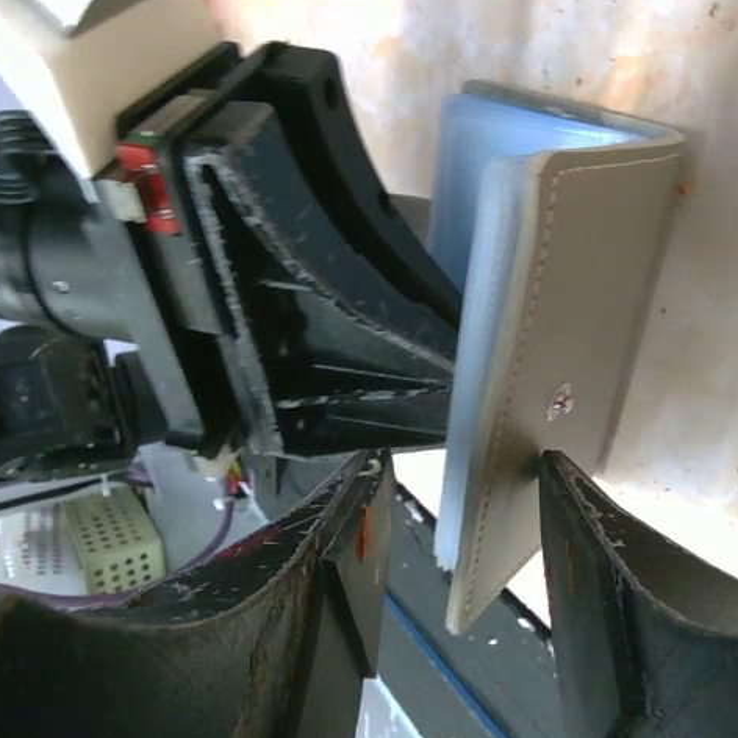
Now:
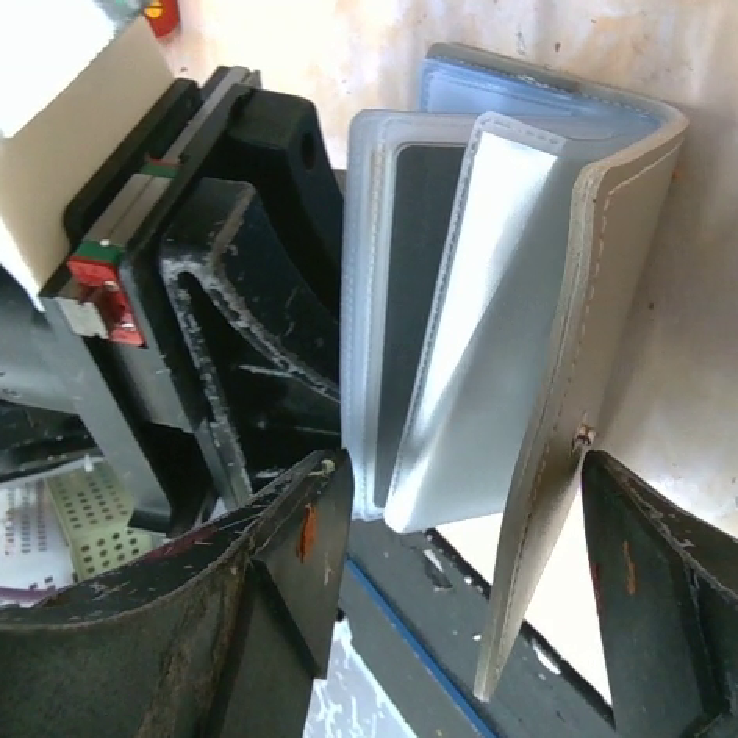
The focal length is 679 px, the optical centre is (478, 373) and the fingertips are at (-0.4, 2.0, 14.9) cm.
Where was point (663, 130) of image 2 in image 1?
[651, 141]
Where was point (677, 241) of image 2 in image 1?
[686, 251]
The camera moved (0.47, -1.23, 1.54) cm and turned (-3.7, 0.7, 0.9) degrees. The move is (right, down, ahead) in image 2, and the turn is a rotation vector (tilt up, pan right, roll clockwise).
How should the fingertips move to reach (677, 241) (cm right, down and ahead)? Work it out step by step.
Same point in image 1: (686, 251)
Lens distortion: small
Without the rotation = (686, 251) rotated by (3.7, -0.7, -0.9) degrees = (677, 202)
Disparity in y = 202 - 241 = -39 px
Pixels from centre = 202 - 373 = -171 px
Depth = (focal length × move down - pixels from centre × move ahead) / disparity = (679 × (-1.23) - (-171) × 1.54) / (-39) = (-835.17 - (-263.34)) / (-39) = -571.83 / (-39) = 14.7 cm
Right of the camera = (x - centre x) × depth / focal length = (677 - 478) × 14.7 / 679 = 4.3 cm
Down from the camera = (y - centre y) × depth / focal length = (241 - 373) × 14.7 / 679 = -2.9 cm
From the fingertips = (right, down, depth) - fingertips = (4.3, -2.9, 14.7) - (-0.4, 2.0, 14.9) = (4.7, -4.9, -0.2) cm
Would closing now pinch that exact spot? no
